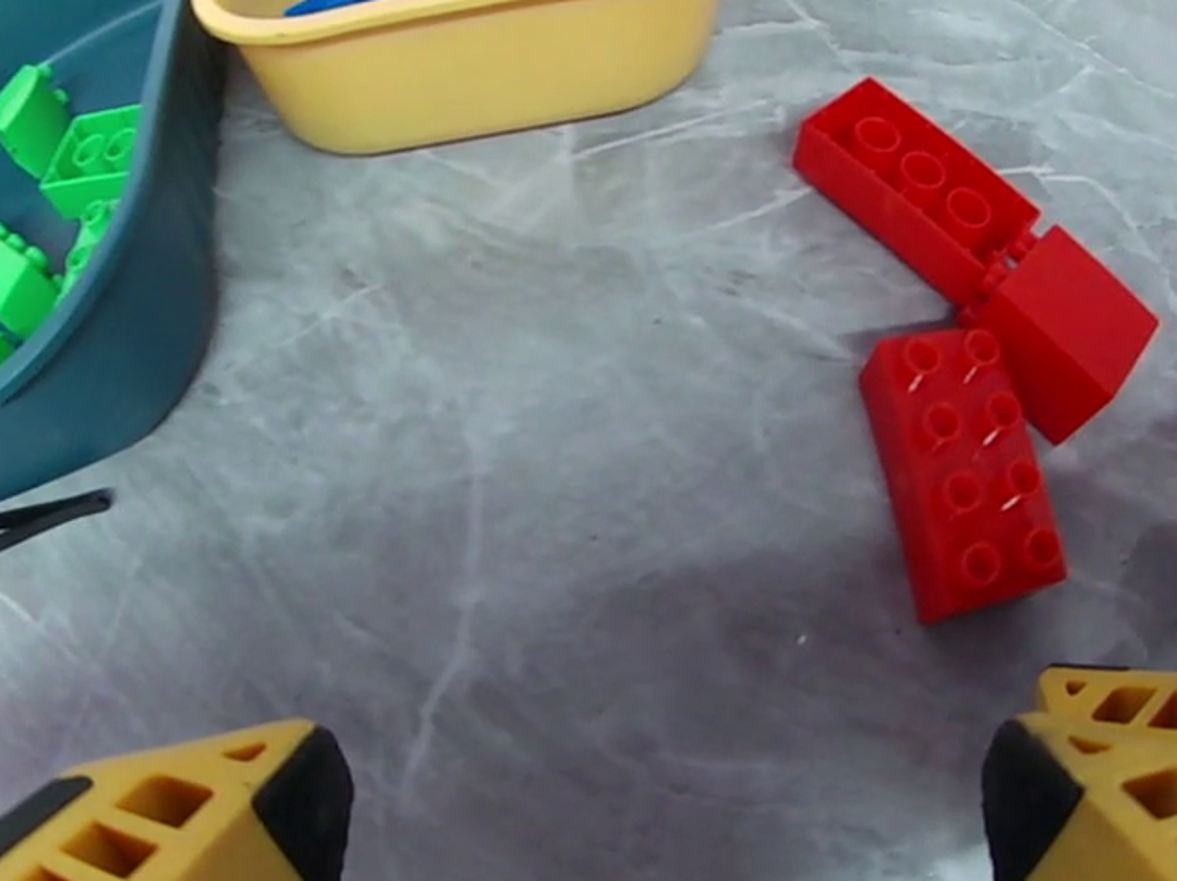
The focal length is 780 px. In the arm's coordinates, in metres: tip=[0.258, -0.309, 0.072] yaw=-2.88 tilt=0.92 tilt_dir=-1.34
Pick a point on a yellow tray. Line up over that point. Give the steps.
Yellow tray: at (470, 50)
Where the gripper would land: (669, 754)
Gap right in the picture ≈ -0.051 m
Gap up in the picture ≈ 0.157 m
Picture right, in the arm's axes = (cos(yaw), sin(yaw)) = (cos(-2.88), sin(-2.88)) = (-0.966, -0.259)
Picture up, in the arm's axes = (-sin(yaw), cos(yaw)) = (0.259, -0.966)
Move = gap right * picture right + gap up * picture up = -0.051 * (-0.966, -0.259) + 0.157 * (0.259, -0.966) = (0.090, -0.138) m
New position = tip + move = (0.258, -0.309) + (0.090, -0.138) = (0.348, -0.447) m
Distance to move = sqrt(0.090^2 + (-0.138)^2) = 0.165 m
Lined up before the move (within 0.02 m)? 0.165 >= 0.02, so no
